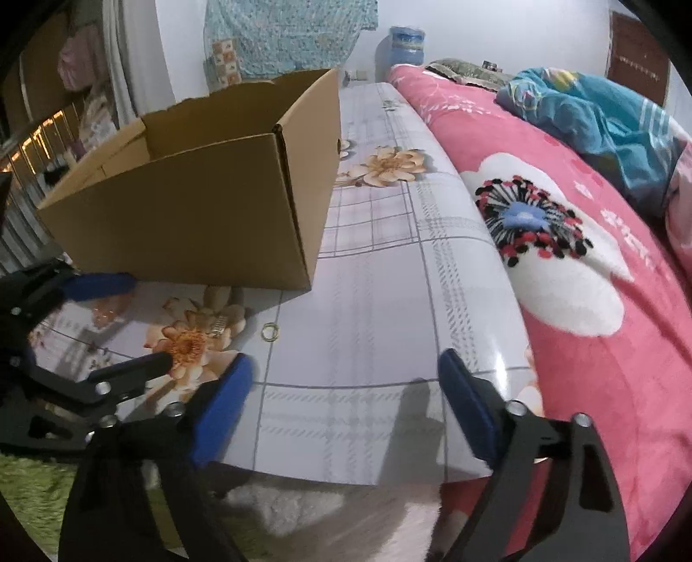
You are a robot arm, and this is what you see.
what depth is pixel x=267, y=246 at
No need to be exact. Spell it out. one hundred forty-eight millimetres
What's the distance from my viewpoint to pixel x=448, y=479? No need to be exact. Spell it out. ninety-two millimetres
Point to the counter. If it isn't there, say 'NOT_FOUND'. x=372, y=303
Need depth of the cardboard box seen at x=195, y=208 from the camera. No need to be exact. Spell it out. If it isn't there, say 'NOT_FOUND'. one hundred twenty-two millimetres
